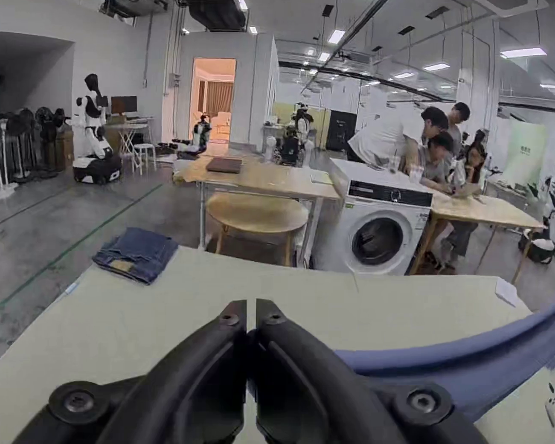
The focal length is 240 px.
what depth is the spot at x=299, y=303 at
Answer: about 0.8m
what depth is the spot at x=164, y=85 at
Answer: about 4.5m
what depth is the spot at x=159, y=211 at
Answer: about 2.4m
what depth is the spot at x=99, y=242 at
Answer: about 1.7m
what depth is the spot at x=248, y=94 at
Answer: about 5.4m
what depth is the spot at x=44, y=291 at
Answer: about 1.1m
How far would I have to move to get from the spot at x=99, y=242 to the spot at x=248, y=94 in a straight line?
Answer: about 5.0m
